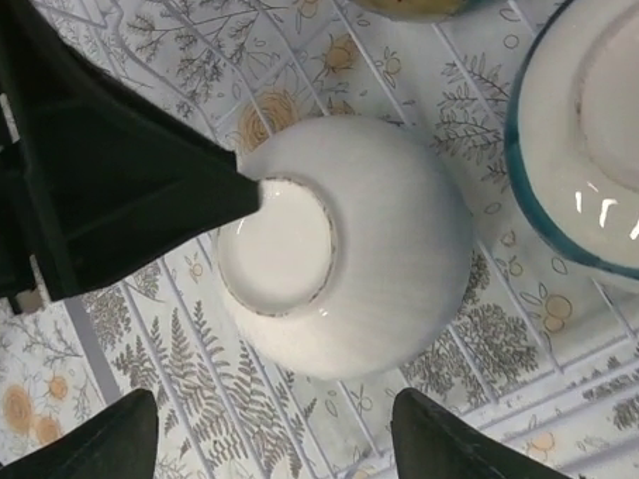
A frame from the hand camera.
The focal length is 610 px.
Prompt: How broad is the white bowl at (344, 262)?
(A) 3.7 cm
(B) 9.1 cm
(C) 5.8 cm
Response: B

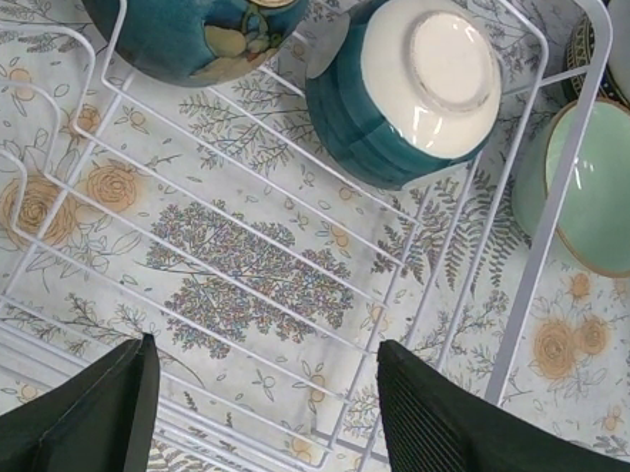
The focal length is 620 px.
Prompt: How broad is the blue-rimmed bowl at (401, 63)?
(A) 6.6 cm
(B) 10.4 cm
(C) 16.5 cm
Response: B

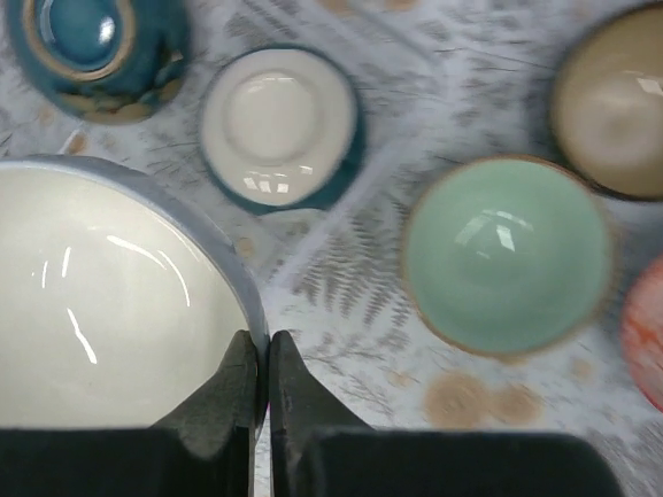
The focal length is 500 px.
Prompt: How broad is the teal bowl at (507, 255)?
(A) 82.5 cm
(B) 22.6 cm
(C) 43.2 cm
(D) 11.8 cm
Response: D

